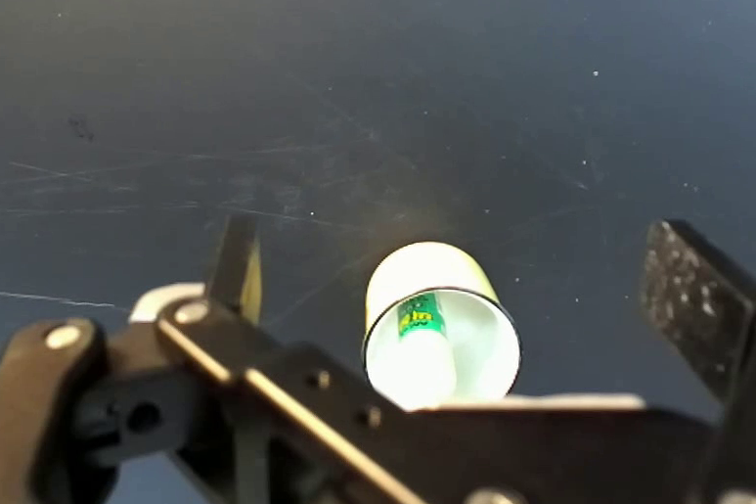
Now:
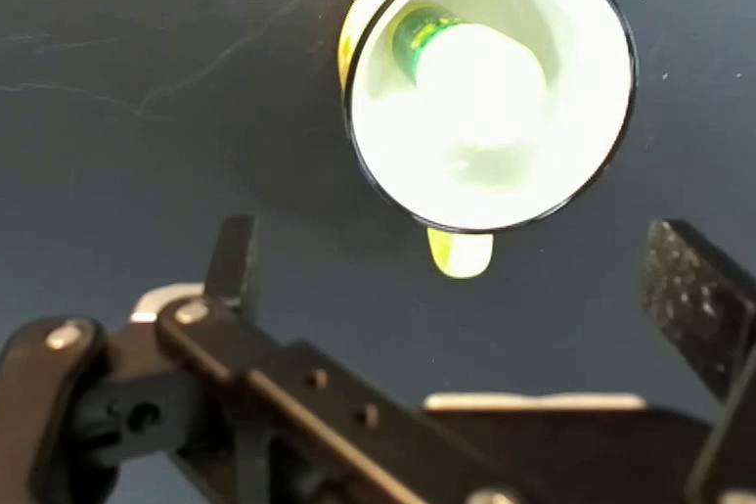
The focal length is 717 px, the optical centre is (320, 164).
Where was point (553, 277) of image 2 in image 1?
hidden
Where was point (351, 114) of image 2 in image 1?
[367, 369]
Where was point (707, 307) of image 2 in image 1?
on the gripper
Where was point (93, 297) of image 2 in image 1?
hidden
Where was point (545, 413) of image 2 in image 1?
on the gripper
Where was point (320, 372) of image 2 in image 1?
on the gripper
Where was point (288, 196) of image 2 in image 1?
hidden
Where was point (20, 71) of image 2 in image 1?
hidden
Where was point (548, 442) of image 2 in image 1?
on the gripper
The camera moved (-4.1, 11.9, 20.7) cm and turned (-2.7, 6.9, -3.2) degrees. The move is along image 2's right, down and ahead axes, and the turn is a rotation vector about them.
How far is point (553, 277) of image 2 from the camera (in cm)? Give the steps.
Same point in image 1: hidden, so can't triangulate
Estimated depth ≈ 35.4 cm
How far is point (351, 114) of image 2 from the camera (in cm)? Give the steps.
Same point in image 1: (367, 369)
Lens distortion: small
Without the rotation = (367, 369) rotated by (2.7, -6.9, 3.2) degrees = (270, 333)
Shift in y = 333 − 114 = 219 px
Pixels from centre = 333 − 164 = 169 px
Depth = (focal length × move down − pixels from centre × move ahead) / shift = (717 × 11.9 − 169 × 20.7) / 219 = (8532.3 − 3498.3) / 219 = 5034 / 219 = 23.0 cm
